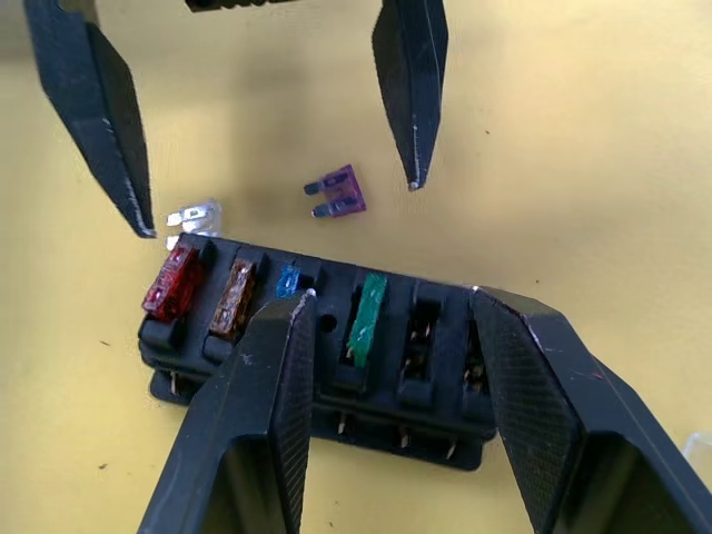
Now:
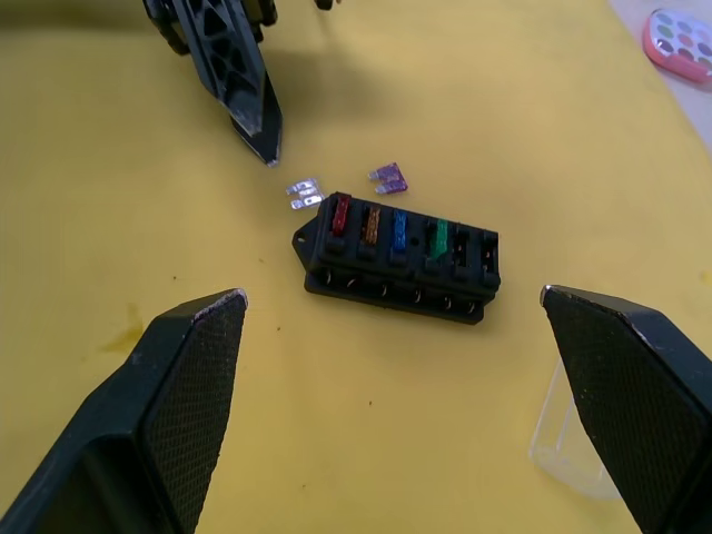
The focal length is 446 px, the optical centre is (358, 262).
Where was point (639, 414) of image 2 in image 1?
on the gripper
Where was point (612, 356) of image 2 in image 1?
on the gripper
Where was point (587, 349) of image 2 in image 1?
on the gripper
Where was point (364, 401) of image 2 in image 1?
out of view
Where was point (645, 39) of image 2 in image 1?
out of view
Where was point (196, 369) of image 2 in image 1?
on the gripper
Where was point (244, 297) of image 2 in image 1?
on the gripper
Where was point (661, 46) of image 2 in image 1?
out of view
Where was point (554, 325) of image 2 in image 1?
on the gripper
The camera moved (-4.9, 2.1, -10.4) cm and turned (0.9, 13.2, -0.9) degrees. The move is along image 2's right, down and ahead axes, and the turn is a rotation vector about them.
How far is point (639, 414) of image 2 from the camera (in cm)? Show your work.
In image 1: it moves with the camera, so can't triangulate
Estimated depth ≈ 7.0 cm
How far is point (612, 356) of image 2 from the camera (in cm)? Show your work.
In image 1: it moves with the camera, so can't triangulate
Estimated depth ≈ 7.7 cm
